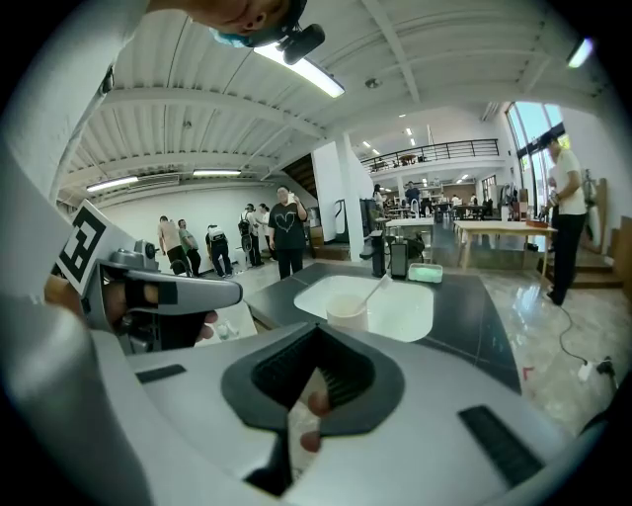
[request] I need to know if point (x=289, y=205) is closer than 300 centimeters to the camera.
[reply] Yes
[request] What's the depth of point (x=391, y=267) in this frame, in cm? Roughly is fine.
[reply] 52
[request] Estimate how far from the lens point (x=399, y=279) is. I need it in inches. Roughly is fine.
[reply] 20
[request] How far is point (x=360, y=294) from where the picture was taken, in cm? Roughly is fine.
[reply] 51
